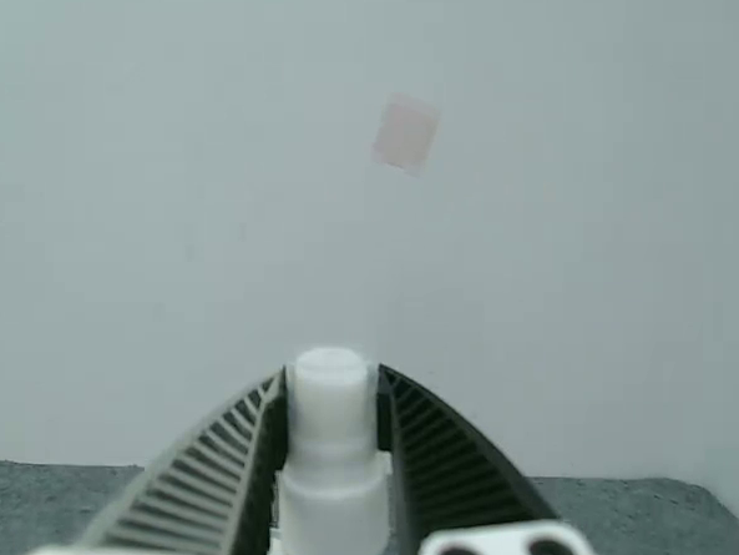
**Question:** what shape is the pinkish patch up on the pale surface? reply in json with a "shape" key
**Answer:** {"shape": "rectangle"}

**Question:** Can you tell how far the white wall at (339, 171) is from the camera? Answer in mm.
**Answer:** 578

**Question:** Does the spot at pixel (587, 33) appear closer to the camera than the spot at pixel (36, 51) in this picture? Write 1 for yes and 0 for no.
**Answer:** 0

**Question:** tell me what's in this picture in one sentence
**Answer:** a gripper with ribbed dark fingers is holding a white cylindrical object in front of a plain pale wall with a faint pink patch on it, and there's a dark grey surface along the bottom.

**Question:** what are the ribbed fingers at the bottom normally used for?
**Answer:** they're used for gripping and picking up objects.

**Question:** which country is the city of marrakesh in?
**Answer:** morocco

**Question:** What's the depth to the spot at pixel (59, 520)? Answer in mm.
**Answer:** 488

